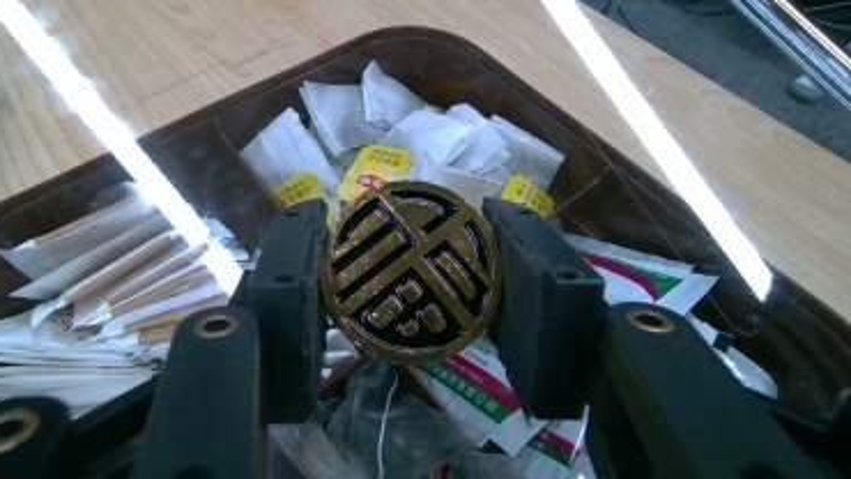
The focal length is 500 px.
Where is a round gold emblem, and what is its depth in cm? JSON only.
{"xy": [408, 270], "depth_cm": 9.1}
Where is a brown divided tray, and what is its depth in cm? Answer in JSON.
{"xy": [619, 208], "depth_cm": 21.9}
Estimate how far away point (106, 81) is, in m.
0.32
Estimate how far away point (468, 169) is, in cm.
22.7
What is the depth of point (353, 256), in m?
0.09
